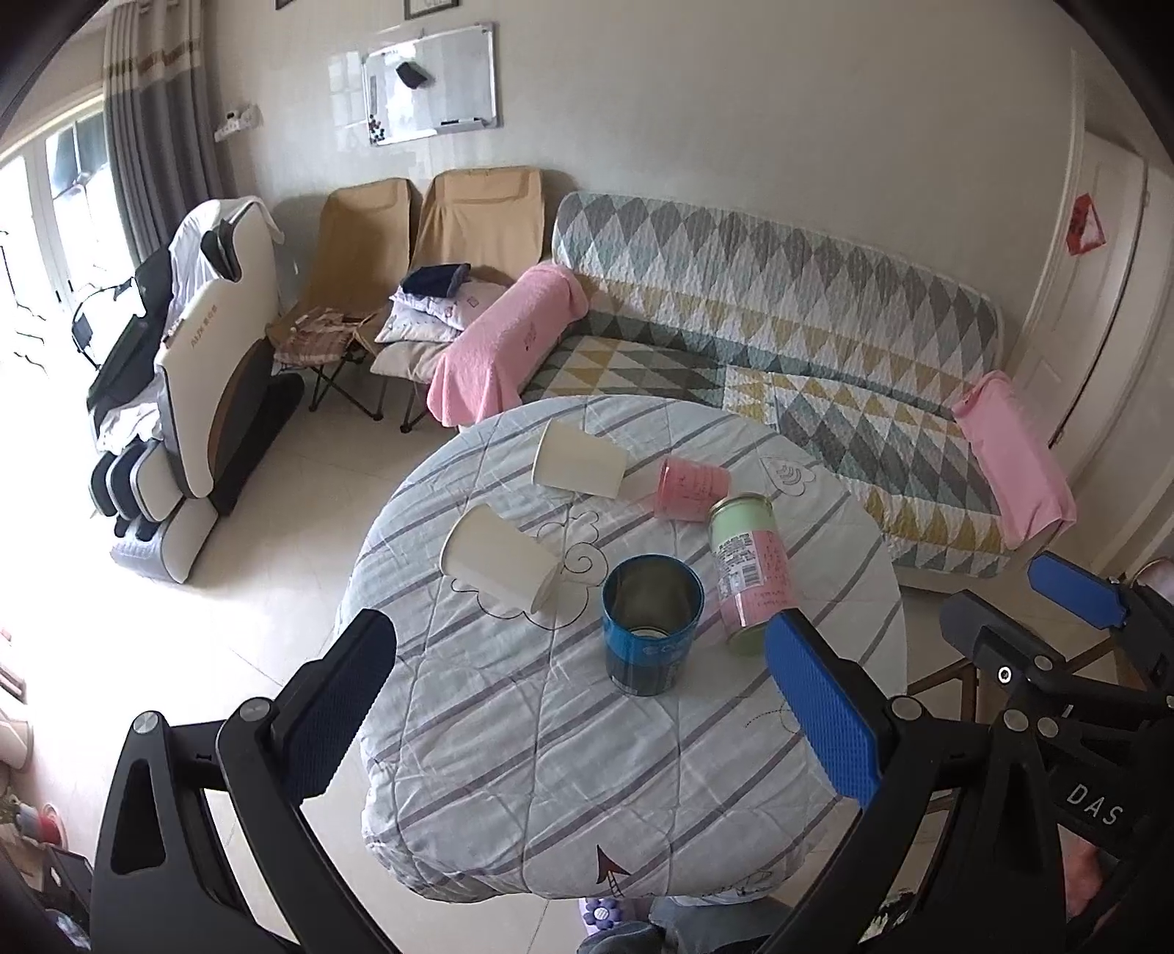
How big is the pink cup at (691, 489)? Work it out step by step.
Real size: about 5.8 cm
Edge pixels: (685, 522), (697, 463)
Apparent size = sqrt((697 - 685)^2 + (522 - 463)^2) = 60 px
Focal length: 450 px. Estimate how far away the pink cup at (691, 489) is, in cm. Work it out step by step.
Distance from the camera = focal length * real size / apparent size = 450 * 5.8 / 60 = 43.5 cm
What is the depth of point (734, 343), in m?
1.30
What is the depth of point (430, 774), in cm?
28.2
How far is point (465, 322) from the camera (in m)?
1.33
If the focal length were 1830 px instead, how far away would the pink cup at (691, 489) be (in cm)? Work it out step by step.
Distance from the camera = focal length * real size / apparent size = 1830 * 5.8 / 60 = 176.9 cm
